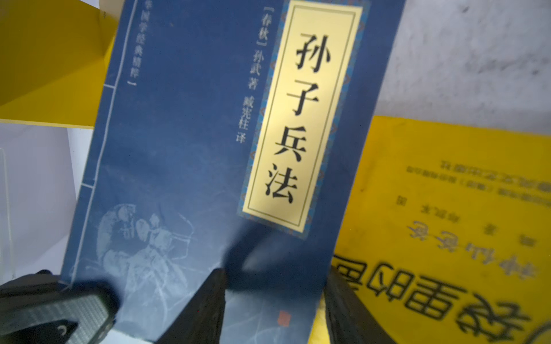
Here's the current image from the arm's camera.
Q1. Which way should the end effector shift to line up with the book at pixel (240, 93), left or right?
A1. Left, judging by the image.

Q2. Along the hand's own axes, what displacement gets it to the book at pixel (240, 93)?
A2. It's 1.3 cm left, 7.6 cm up and 3.2 cm forward.

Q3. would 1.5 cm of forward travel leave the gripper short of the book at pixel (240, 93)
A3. yes

